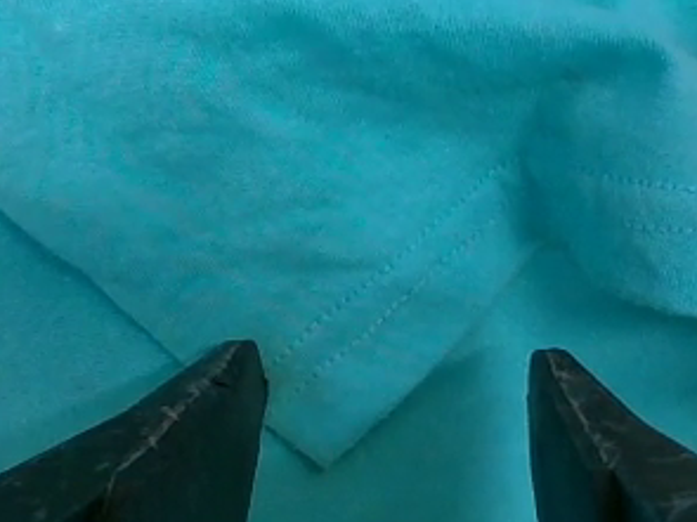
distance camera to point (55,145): 14 cm.
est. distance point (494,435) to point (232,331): 5 cm.
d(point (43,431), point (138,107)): 5 cm.
